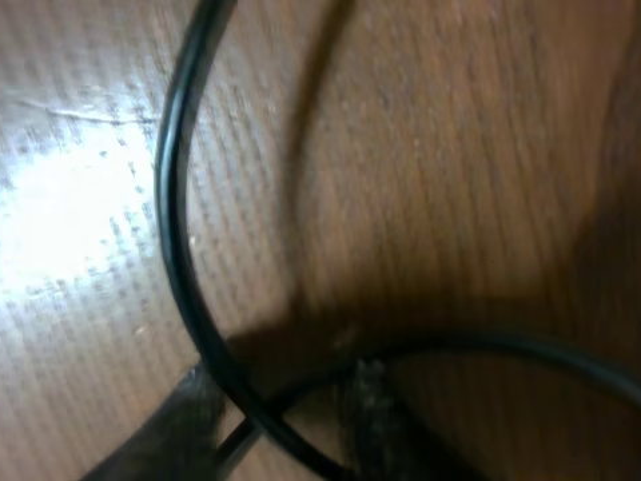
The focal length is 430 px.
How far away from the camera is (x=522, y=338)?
9.4cm

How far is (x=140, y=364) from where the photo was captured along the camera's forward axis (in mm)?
100

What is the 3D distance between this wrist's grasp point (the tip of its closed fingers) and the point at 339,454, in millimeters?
23

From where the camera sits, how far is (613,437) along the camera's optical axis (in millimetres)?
100

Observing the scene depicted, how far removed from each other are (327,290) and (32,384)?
0.262 feet

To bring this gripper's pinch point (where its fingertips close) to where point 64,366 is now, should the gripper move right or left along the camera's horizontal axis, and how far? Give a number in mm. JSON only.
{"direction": "left", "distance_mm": 53}

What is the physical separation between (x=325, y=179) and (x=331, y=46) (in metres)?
0.02

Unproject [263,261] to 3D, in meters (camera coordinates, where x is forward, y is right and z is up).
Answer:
(0.091, -0.012, -0.004)

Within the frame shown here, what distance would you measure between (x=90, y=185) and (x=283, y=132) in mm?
43

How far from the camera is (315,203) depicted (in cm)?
8.7

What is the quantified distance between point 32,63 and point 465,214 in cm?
9.0

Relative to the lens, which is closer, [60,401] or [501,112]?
[501,112]

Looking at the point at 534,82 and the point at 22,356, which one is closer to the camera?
the point at 534,82

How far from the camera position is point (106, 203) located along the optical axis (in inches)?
3.47

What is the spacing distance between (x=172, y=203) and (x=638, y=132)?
3.44 inches

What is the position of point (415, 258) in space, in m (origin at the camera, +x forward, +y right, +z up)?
(0.090, 0.019, -0.004)

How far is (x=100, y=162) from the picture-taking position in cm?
8.6

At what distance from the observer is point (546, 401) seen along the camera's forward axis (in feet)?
0.32

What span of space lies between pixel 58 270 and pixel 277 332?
5.2 centimetres

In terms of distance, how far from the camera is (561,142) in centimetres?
8.2

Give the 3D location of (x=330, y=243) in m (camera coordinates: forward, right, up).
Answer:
(0.089, 0.002, -0.001)

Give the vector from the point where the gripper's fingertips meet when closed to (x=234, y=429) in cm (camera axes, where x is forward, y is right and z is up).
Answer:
(0.7, -1.0, -1.0)

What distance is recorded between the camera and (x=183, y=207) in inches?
3.47
